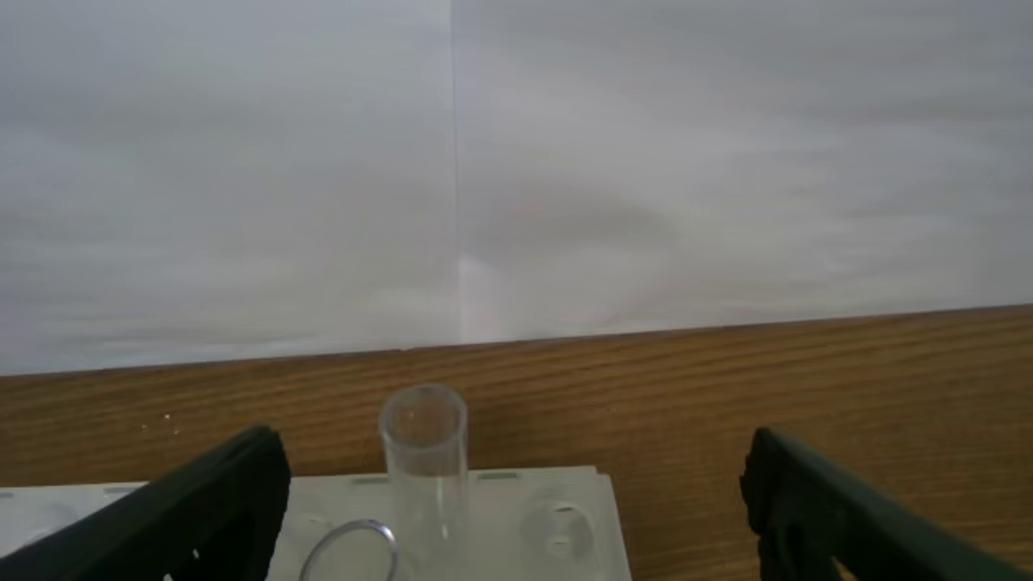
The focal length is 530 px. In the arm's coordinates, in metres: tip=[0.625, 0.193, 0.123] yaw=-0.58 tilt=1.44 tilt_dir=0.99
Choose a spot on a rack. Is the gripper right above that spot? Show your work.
Rack: pixel (533, 525)
Going straight down, the gripper lands at: (513, 572)
Offset right in the image ≈ 0.005 m
Offset up in the image ≈ 0.013 m
Image right, in the arm's axes = (cos(yaw), sin(yaw)) = (cos(-0.58), sin(-0.58)) = (0.836, -0.548)
Image up, in the arm's axes = (-sin(yaw), cos(yaw)) = (0.548, 0.836)
Move = offset right * image right + offset up * image up = 0.005 * (0.836, -0.548) + 0.013 * (0.548, 0.836) = (0.011, 0.008) m
Goal = tip + move = (0.625, 0.193) + (0.011, 0.008) = (0.636, 0.201) m
Distance to move = sqrt(0.011^2 + 0.008^2) = 0.014 m
Lined up (within 0.02 m)? 0.014 < 0.02, so yes
